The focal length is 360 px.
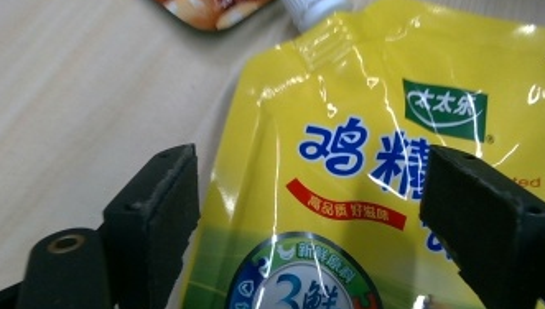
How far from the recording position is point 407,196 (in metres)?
0.113

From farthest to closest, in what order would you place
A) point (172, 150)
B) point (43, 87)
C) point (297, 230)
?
point (43, 87) → point (297, 230) → point (172, 150)

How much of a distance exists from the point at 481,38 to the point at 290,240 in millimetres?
109

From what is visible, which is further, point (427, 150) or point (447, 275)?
point (427, 150)

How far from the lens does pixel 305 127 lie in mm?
120

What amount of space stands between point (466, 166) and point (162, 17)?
0.129 metres

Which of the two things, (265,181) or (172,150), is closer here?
(172,150)

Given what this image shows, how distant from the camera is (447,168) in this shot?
85 millimetres

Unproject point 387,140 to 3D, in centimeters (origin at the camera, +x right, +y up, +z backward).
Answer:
(3.8, 0.5, -11.8)

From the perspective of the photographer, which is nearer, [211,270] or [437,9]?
[211,270]

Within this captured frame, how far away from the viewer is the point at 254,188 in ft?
0.379

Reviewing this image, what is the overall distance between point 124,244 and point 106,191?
6.6 centimetres

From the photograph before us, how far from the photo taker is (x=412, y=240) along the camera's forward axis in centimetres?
10.5

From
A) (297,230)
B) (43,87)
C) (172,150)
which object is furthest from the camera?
(43,87)

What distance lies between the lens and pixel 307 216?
0.368ft

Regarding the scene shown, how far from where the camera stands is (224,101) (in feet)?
0.451

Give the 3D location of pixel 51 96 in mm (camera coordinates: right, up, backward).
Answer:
(-82, 22, -134)

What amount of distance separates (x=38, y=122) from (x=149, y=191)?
8.7cm

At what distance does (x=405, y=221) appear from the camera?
0.107m

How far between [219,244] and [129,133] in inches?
2.12

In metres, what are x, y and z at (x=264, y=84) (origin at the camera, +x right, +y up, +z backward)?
(-0.003, 0.025, -0.125)

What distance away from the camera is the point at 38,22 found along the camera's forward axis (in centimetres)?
14.5

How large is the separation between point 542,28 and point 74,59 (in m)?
0.185
